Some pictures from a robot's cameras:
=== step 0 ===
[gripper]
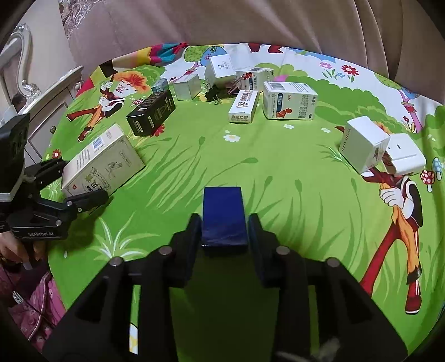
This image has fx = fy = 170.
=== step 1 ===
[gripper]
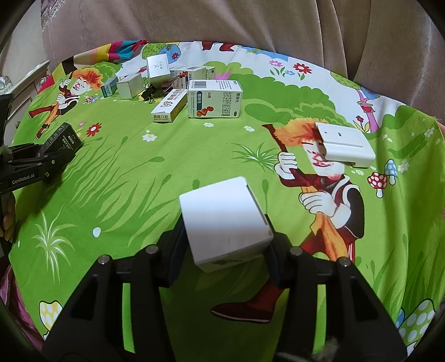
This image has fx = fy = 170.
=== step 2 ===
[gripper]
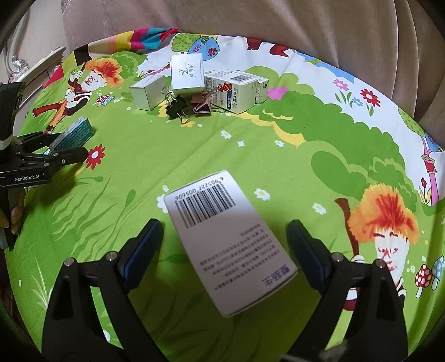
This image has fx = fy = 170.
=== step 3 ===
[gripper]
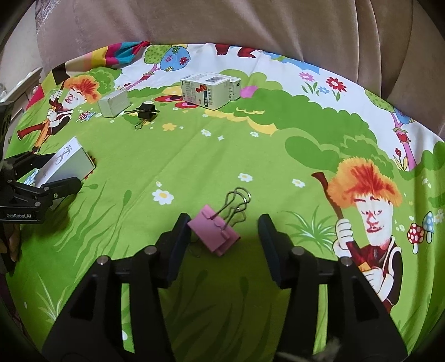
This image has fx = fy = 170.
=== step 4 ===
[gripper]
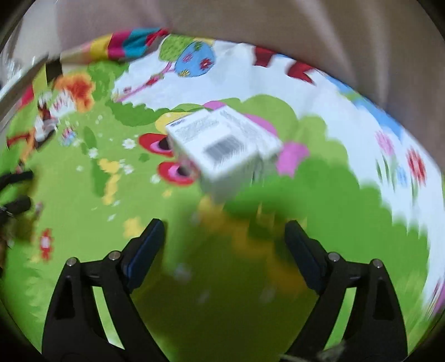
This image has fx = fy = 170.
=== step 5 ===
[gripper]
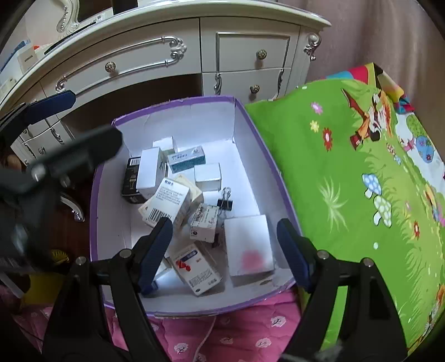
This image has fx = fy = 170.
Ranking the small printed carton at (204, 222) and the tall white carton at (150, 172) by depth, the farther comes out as the tall white carton.
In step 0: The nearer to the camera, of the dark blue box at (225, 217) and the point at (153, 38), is the dark blue box at (225, 217).
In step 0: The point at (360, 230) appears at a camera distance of 4.0 inches.
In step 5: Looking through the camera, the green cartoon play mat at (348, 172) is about 8.2 inches away.
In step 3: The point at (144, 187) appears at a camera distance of 5.7 inches.
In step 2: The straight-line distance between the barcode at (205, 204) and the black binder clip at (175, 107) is 6.0 inches.
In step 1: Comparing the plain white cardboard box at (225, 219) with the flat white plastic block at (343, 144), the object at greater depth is the flat white plastic block.
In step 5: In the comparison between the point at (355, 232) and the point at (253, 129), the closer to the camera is the point at (355, 232).
